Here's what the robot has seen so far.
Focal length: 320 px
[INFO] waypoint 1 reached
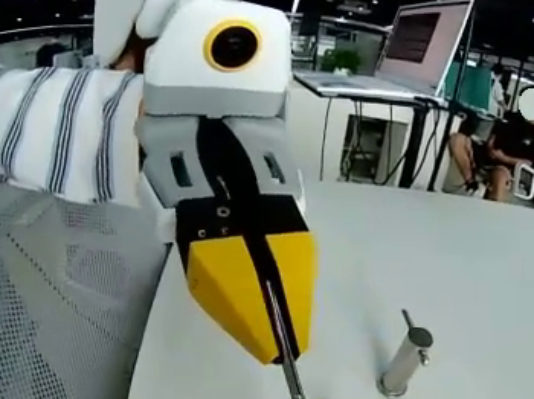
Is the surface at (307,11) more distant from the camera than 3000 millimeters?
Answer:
Yes
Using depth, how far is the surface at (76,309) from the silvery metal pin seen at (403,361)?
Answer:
About 268 millimeters
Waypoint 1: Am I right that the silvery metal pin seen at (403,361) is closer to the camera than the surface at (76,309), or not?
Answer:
Yes
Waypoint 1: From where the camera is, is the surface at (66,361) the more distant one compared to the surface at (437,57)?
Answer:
No
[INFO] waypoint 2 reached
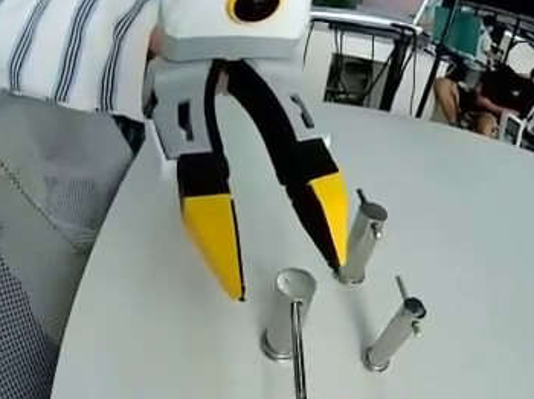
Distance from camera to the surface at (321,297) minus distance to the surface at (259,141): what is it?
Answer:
About -190 millimeters
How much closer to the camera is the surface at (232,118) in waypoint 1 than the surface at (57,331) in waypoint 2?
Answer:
35 millimeters
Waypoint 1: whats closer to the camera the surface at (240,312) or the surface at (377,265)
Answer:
The surface at (240,312)
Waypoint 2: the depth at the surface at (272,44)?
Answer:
About 165 millimeters
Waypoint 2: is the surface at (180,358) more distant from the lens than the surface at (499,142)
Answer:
No
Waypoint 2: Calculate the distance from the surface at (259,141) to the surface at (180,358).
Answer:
About 294 millimeters
